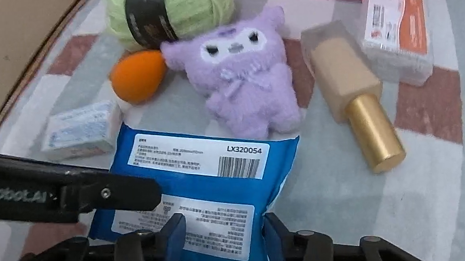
If a person looks straight into the lens, is the orange teardrop sponge on their right side relative to the gold cap seen at (x=376, y=134)?
Answer: Yes
Which direction, left or right in the image, do you nudge the orange teardrop sponge to move it farther from the purple plush toy?
Answer: Left
Relative to the small white printed carton seen at (x=79, y=131), is steering to the right a move away from or toward it?
Answer: Away from
If a spotlight sweeping sideways lit the purple plush toy first and then the gold cap seen at (x=376, y=134), which way was it moving, left or right?
Answer: Right
Reading the image line by line, starting at the top like a page of text, which of the gold cap seen at (x=376, y=134) or the purple plush toy comes later?
Answer: The gold cap
Would pulling the small white printed carton seen at (x=79, y=131) to the right bring it closer to the centre of the photo?
Answer: Yes
